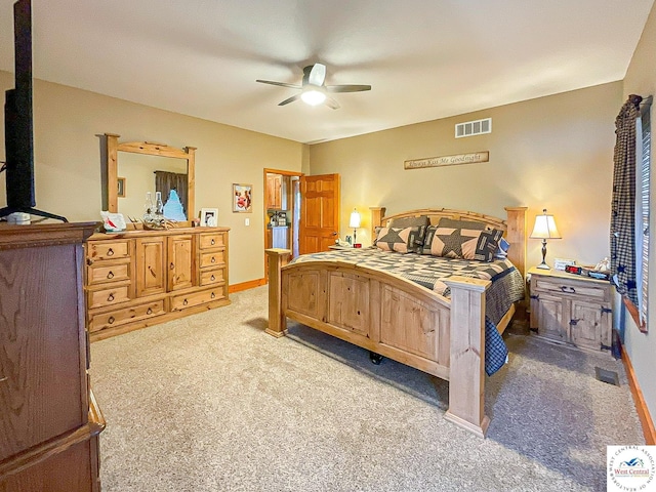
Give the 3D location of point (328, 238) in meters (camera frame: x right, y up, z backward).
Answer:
(0.01, 0.14, -5.86)

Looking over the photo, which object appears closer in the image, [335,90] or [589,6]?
[589,6]

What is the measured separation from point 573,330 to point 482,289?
1.92 metres

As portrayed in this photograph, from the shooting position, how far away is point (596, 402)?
2.15 meters

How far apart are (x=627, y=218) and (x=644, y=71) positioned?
41.9 inches

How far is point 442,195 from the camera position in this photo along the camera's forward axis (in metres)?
4.41

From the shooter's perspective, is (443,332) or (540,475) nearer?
(540,475)

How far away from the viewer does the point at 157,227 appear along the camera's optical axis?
393 cm

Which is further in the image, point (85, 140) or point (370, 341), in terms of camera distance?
point (85, 140)

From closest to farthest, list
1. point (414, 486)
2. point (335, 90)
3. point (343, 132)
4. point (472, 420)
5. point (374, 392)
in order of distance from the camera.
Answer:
point (414, 486) < point (472, 420) < point (374, 392) < point (335, 90) < point (343, 132)

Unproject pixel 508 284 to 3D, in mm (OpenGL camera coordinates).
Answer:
(1765, -375, -3072)

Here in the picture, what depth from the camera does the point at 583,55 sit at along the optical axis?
2643 millimetres

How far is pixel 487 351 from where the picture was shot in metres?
2.00

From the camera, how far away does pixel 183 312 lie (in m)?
4.00

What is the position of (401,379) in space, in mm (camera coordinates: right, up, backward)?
(578, -1055, -2482)

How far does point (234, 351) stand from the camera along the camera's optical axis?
2973 mm

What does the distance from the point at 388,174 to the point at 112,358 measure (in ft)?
13.9

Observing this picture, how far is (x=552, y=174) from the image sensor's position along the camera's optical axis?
3.52m

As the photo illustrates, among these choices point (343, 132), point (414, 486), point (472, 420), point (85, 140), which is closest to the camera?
point (414, 486)

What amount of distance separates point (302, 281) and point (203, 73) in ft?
7.30

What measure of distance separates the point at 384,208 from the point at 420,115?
1450 millimetres

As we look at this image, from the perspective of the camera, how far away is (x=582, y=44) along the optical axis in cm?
246

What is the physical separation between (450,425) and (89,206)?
4.17 m
